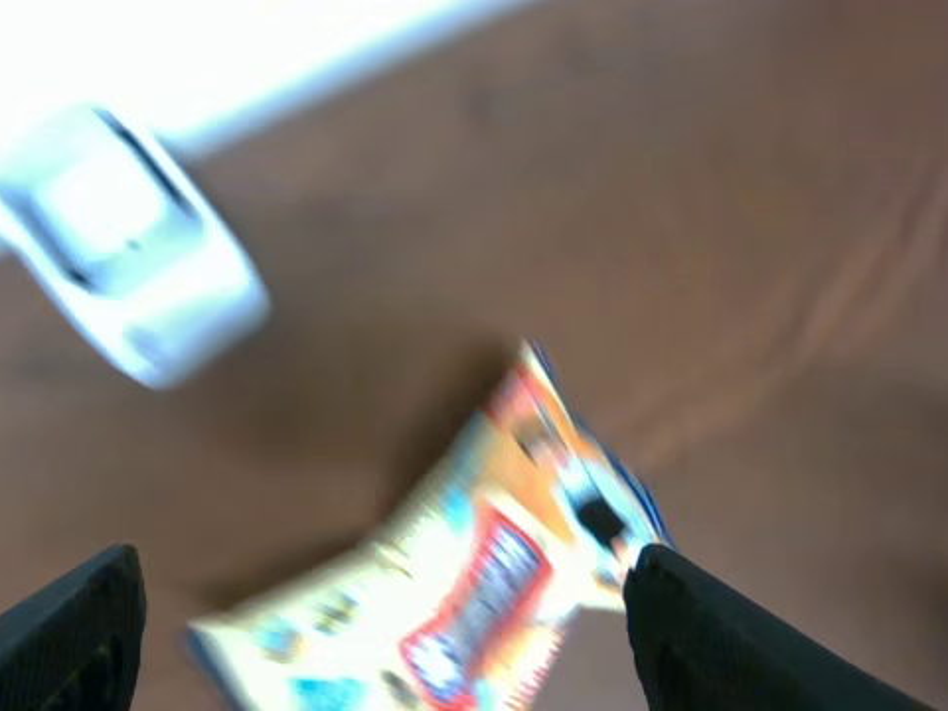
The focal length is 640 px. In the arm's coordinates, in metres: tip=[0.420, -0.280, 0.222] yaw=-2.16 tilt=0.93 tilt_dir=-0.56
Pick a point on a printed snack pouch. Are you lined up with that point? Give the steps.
Printed snack pouch: pixel (425, 623)
Where the gripper would land if lowered vertically: (395, 649)
Error right in the picture ≈ 0.013 m
Error up in the picture ≈ 0.010 m
Picture right, in the arm's axes = (cos(yaw), sin(yaw)) = (cos(-2.16), sin(-2.16)) = (-0.556, -0.831)
Picture up, in the arm's axes = (-sin(yaw), cos(yaw)) = (0.831, -0.556)
Move = error right * picture right + error up * picture up = 0.013 * (-0.556, -0.831) + 0.010 * (0.831, -0.556) = (0.001, -0.016) m
Target = tip + move = (0.420, -0.280) + (0.001, -0.016) = (0.421, -0.296) m
Length of the move = sqrt(0.001^2 + (-0.016)^2) = 0.016 m
Lined up (within 0.02 m)? 0.016 < 0.02, so yes
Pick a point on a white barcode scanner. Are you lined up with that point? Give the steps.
White barcode scanner: pixel (113, 228)
Where the gripper would land if lowered vertically: (395, 649)
Error right in the picture ≈ -0.144 m
Error up in the picture ≈ 0.195 m
Picture right, in the arm's axes = (cos(yaw), sin(yaw)) = (cos(-2.16), sin(-2.16)) = (-0.556, -0.831)
Picture up, in the arm's axes = (-sin(yaw), cos(yaw)) = (0.831, -0.556)
Move = error right * picture right + error up * picture up = -0.144 * (-0.556, -0.831) + 0.195 * (0.831, -0.556) = (0.242, 0.011) m
Target = tip + move = (0.420, -0.280) + (0.242, 0.011) = (0.662, -0.269) m
Length of the move = sqrt(0.242^2 + 0.011^2) = 0.242 m
Lined up (within 0.02 m)? 0.242 >= 0.02, so no
